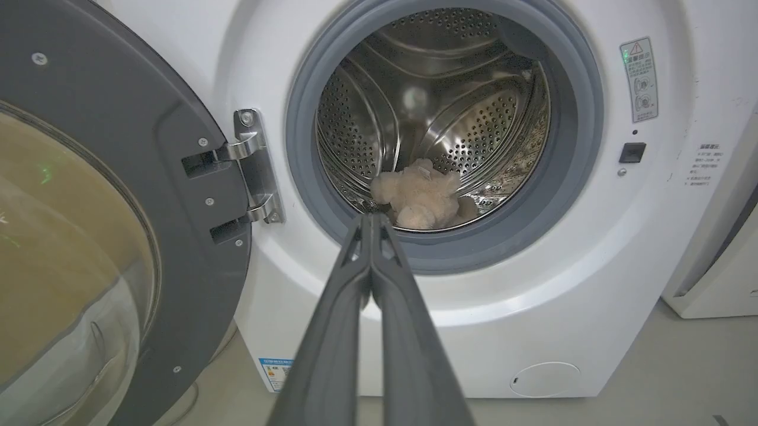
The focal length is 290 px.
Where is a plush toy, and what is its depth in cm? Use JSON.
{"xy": [422, 194], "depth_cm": 54.0}
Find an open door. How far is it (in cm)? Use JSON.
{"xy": [119, 207], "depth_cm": 22.7}
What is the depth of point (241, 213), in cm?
30.9
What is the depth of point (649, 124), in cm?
29.1
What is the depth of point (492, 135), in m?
0.690
